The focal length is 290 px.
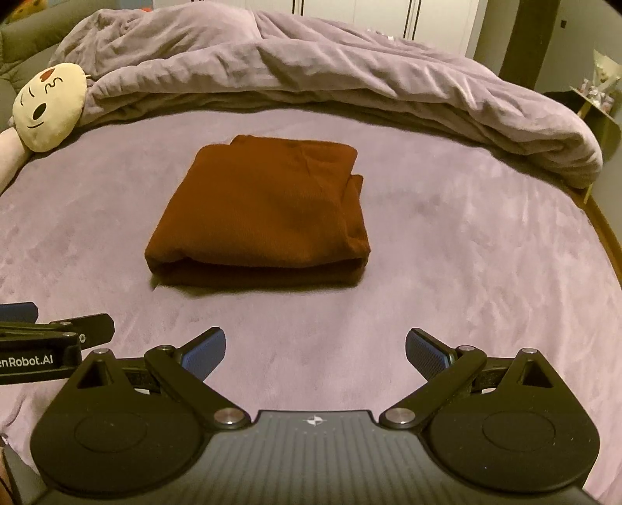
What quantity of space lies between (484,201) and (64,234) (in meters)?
0.665

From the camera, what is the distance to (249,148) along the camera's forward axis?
1.284 feet

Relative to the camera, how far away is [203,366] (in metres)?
0.101

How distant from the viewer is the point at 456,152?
49.0 centimetres

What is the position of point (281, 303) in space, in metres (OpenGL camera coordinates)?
(-0.031, -0.036, -0.276)

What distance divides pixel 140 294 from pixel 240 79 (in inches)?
19.74

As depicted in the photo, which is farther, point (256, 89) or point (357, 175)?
point (256, 89)

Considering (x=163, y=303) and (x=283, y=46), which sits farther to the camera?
(x=283, y=46)

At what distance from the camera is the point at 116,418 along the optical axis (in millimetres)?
47

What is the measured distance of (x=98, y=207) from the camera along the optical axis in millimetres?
364

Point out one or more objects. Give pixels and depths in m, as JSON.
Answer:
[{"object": "bunched purple duvet", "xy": [331, 74], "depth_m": 0.497}]

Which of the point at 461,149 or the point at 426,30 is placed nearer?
the point at 461,149

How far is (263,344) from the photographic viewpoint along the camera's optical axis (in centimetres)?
24.9

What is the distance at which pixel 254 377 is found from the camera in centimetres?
22.9

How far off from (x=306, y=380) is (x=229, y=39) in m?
0.897

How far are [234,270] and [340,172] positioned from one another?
0.165 metres

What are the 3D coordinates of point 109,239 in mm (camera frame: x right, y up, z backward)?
(-278, 36, -324)

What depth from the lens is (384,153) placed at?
47.0cm
